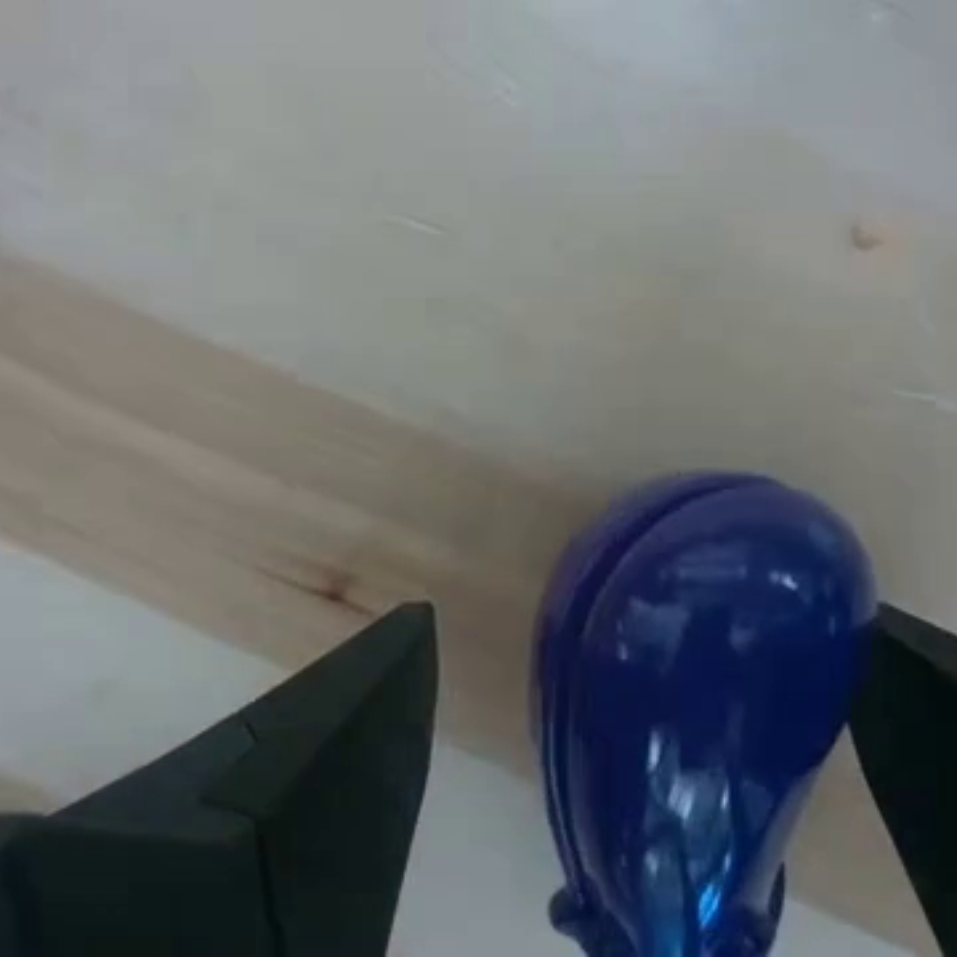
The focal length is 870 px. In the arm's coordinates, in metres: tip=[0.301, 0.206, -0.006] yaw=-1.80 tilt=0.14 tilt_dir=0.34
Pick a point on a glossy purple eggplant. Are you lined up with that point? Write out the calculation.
Glossy purple eggplant: pixel (708, 607)
Where the gripper would land: (640, 630)
Offset right in the image ≈ 0.006 m
Offset up in the image ≈ 0.011 m
Image right, in the arm's axes = (cos(yaw), sin(yaw)) = (cos(-1.80), sin(-1.80)) = (-0.227, -0.974)
Image up, in the arm's axes = (-sin(yaw), cos(yaw)) = (0.974, -0.227)
Move = offset right × image right + offset up × image up = 0.006 × (-0.227, -0.974) + 0.011 × (0.974, -0.227) = (0.009, -0.008) m
Goal = tip + move = (0.301, 0.206) + (0.009, -0.008) = (0.310, 0.198) m
Length of the move = √(0.009² + (-0.008)²) = 0.012 m
Lined up (within 0.02 m)? 0.012 < 0.02, so yes
